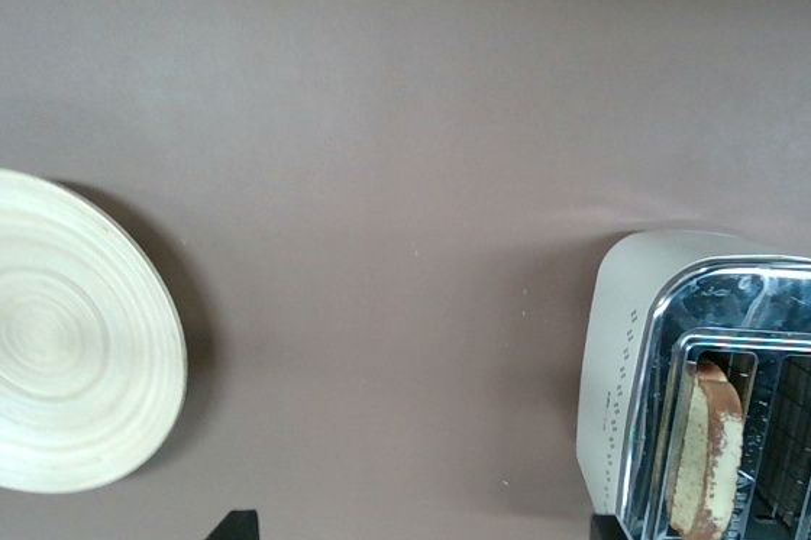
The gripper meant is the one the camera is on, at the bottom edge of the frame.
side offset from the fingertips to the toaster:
right by 21.1 centimeters
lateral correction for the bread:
right by 15.5 centimeters
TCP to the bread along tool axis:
16.8 centimeters
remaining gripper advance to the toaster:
17.5 centimeters
